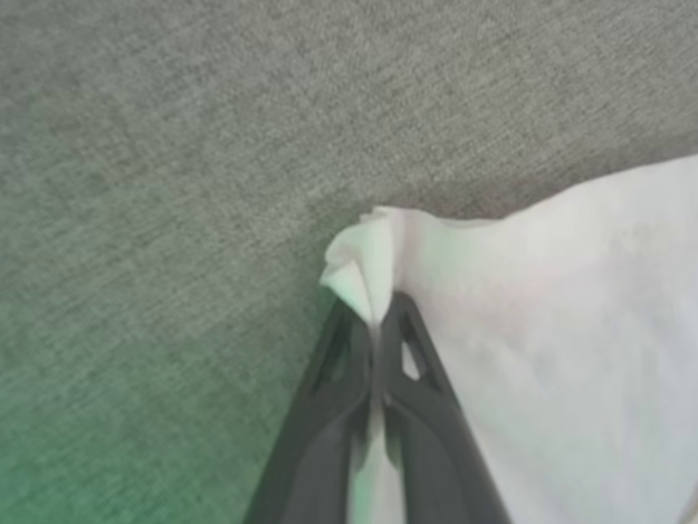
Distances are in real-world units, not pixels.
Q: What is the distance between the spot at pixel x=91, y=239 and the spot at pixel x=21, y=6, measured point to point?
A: 4.0 cm
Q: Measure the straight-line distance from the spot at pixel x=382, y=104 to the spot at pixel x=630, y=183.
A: 6.2 cm
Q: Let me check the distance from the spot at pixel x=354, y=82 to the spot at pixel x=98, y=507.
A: 8.7 cm
